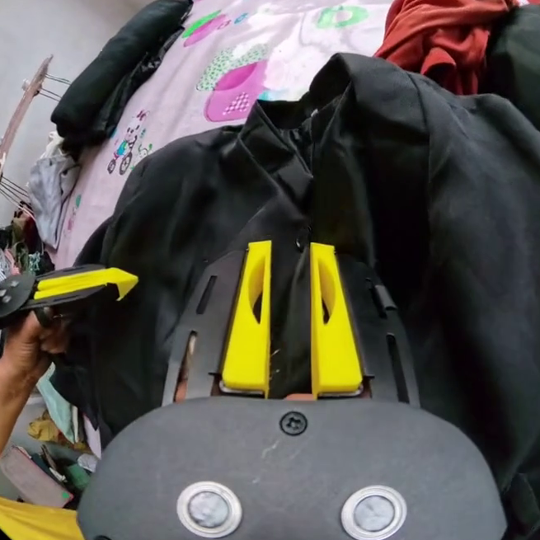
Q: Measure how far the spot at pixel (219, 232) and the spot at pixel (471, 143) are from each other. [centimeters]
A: 22.1 cm.
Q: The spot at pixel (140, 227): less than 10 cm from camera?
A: No.
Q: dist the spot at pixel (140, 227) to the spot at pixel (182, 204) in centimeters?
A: 5.5 cm.
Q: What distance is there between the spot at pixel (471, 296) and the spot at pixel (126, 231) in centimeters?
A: 30.2 cm.
